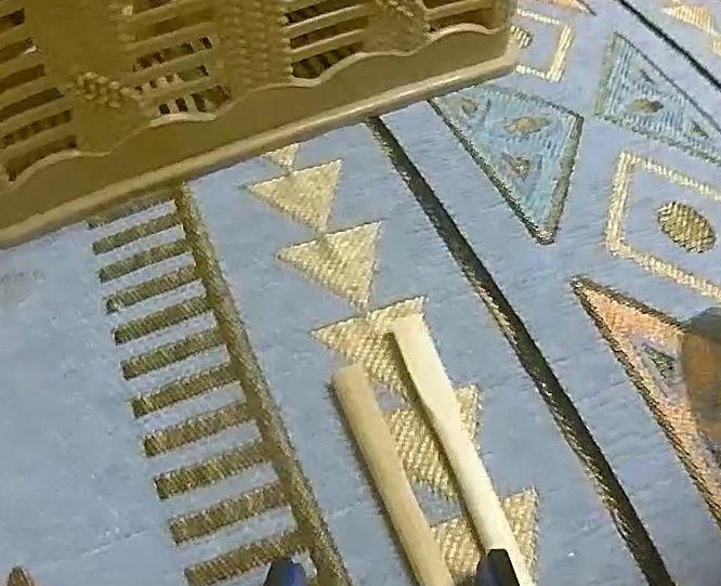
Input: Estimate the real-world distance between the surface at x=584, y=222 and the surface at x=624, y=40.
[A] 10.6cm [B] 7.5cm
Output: [A]
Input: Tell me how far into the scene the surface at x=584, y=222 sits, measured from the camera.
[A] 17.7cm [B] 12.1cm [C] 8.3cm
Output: [A]
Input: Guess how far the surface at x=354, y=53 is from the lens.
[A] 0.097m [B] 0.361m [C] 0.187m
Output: [C]
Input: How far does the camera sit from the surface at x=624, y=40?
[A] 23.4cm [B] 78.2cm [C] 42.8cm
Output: [A]
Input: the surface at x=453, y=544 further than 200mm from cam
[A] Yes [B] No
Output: [B]
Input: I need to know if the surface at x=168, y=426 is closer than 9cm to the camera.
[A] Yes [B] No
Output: [B]
